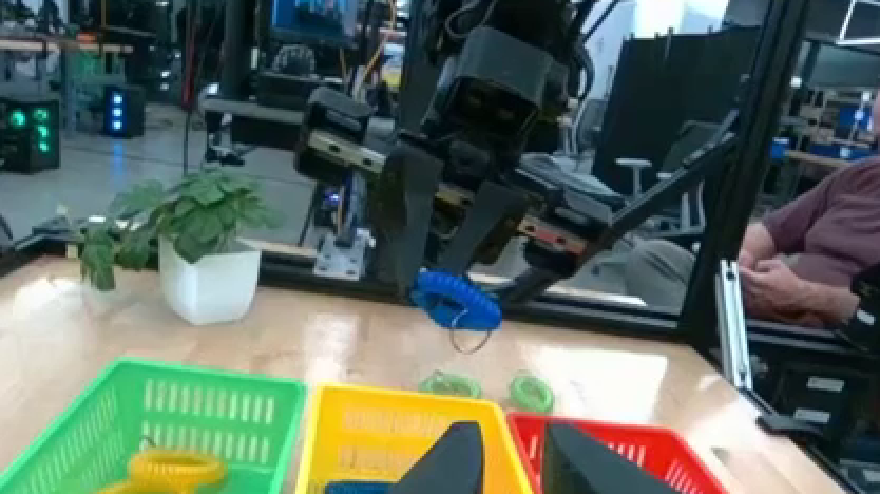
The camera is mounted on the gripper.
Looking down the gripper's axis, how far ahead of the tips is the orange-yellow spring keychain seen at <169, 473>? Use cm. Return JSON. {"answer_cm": 21.7}
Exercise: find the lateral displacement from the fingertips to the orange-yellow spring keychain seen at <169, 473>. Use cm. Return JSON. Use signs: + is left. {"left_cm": 15.5}
